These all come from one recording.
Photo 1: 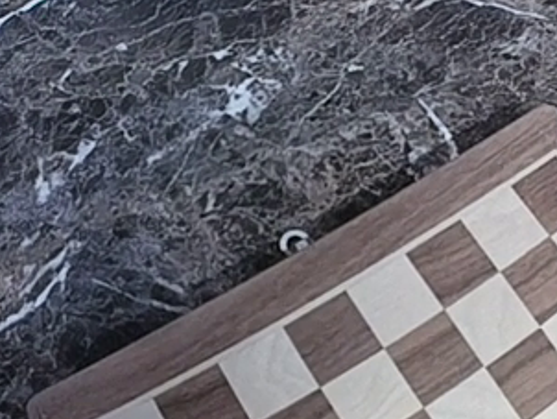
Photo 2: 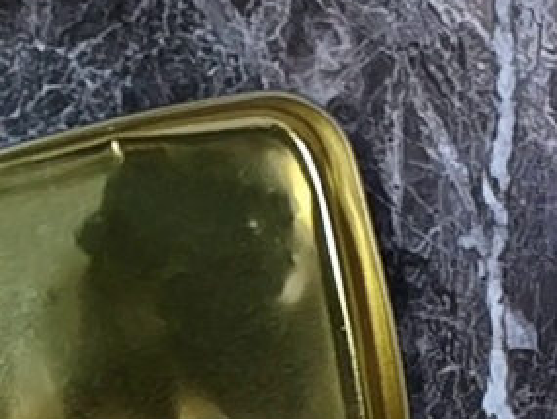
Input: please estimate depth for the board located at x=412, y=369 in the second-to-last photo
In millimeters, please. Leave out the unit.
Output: 249
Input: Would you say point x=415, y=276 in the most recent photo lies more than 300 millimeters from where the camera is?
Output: No
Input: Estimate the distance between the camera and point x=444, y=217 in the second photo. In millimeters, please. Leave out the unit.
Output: 153
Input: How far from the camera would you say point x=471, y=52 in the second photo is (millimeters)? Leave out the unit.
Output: 155
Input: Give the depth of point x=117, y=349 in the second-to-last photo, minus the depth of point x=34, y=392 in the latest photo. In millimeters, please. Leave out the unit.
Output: 155
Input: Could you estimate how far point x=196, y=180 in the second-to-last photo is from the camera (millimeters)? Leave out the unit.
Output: 319
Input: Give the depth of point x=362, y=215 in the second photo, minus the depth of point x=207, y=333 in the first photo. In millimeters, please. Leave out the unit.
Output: -122
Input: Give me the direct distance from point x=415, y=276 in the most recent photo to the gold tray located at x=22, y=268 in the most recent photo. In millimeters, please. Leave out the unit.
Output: 86
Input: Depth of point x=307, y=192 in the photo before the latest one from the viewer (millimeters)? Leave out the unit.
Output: 313
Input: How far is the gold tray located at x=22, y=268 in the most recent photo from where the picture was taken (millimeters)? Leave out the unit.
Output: 129
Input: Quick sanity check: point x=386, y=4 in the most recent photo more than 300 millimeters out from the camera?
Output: No
